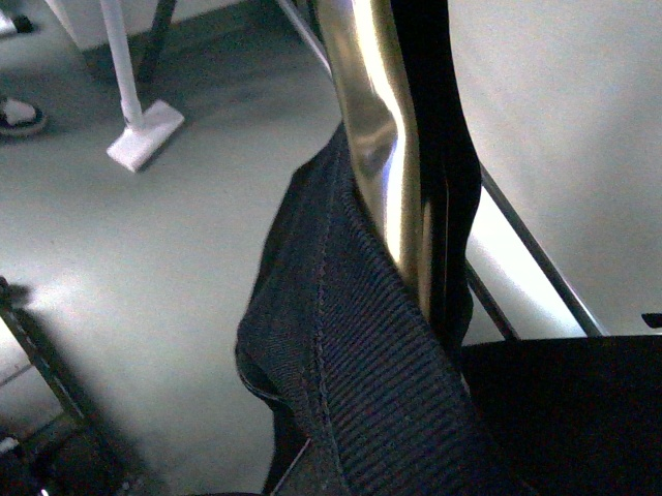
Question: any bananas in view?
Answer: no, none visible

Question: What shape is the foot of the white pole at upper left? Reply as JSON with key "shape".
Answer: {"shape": "rectangular"}

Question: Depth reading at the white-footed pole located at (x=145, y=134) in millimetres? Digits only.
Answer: 1186

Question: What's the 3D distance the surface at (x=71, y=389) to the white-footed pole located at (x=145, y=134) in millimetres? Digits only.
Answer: 705

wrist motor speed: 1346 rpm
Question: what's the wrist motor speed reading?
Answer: The wrist motor speed is 1346 rpm.

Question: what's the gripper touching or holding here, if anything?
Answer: looks like dark ribbed fabric

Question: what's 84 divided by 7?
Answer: 12

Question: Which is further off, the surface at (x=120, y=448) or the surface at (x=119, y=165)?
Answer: surface at (x=119, y=165)

